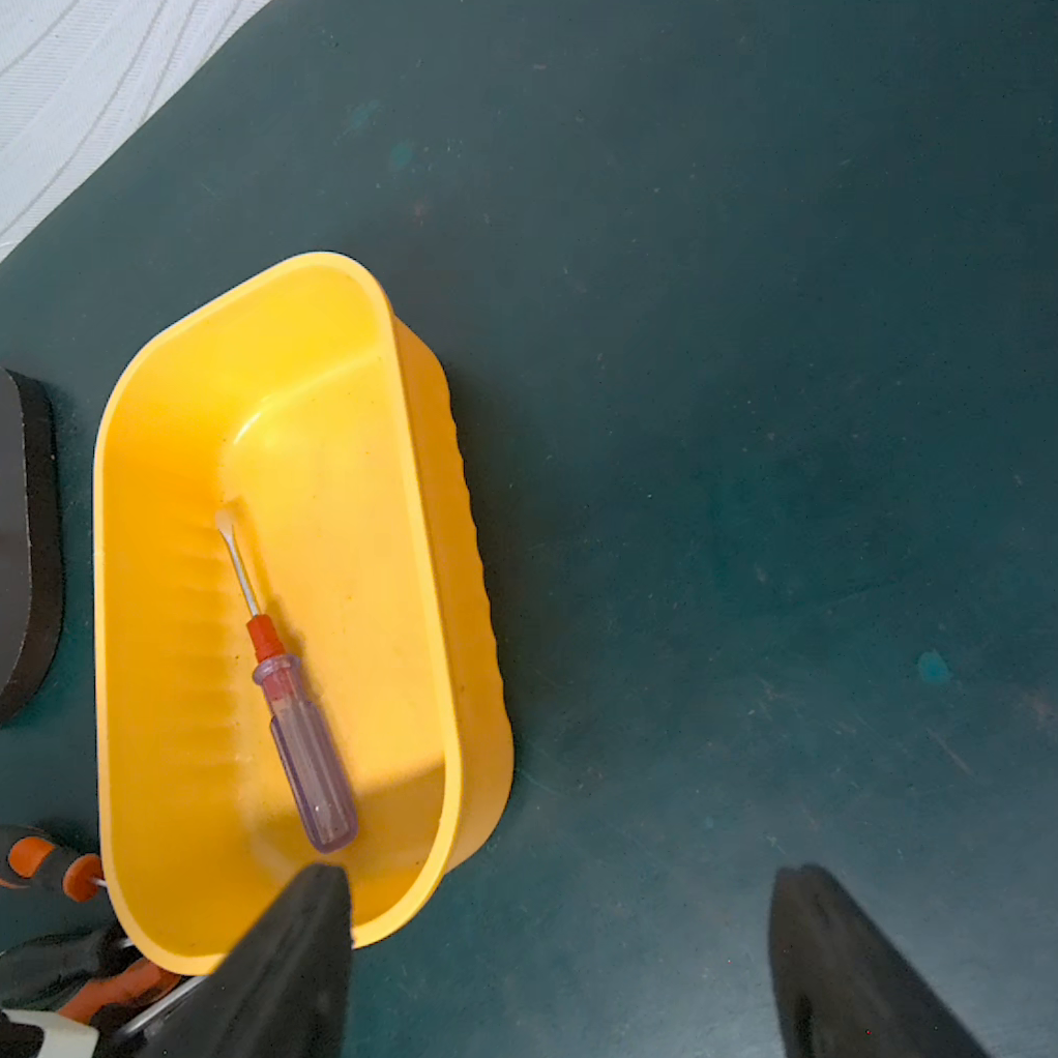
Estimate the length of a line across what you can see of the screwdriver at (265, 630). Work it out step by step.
Real span ≈ 17.0 cm
Opposite edges: (224, 508), (340, 848)
Apparent span = √((340 − 224)² + (848 − 508)²) = 359 px
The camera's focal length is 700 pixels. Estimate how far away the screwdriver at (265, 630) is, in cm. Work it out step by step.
Depth = focal length × real span ÷ apparent span = 700 × 17.0 ÷ 359 = 33.1 cm
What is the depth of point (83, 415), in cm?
43.8
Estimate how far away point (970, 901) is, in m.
0.220
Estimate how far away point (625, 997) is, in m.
0.251
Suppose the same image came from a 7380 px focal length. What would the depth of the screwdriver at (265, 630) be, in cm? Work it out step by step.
Depth = focal length × real span ÷ apparent span = 7380 × 17.0 ÷ 359 = 349.5 cm
